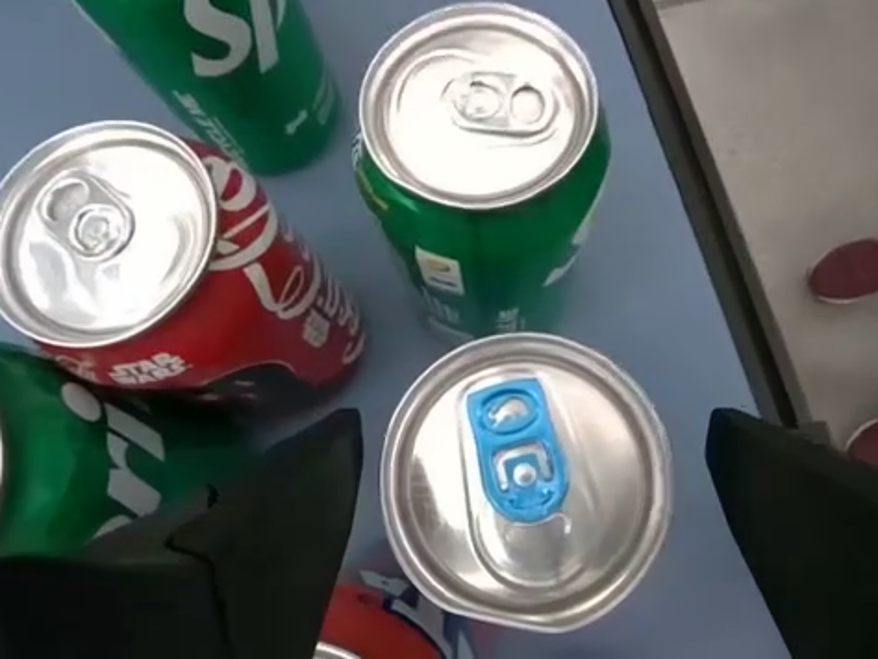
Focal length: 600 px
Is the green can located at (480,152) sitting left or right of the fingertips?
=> Left
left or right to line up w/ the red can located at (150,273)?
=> Left
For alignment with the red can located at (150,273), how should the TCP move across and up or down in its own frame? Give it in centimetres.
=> 8.4 centimetres to the left and 2.2 centimetres up
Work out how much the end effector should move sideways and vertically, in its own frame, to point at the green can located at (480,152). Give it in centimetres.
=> 1.0 centimetres to the left and 4.7 centimetres up
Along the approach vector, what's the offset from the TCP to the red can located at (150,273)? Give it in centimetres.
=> 3.3 centimetres
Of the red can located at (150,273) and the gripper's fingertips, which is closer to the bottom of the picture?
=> The gripper's fingertips
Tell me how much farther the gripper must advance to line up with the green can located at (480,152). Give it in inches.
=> 1.8 inches
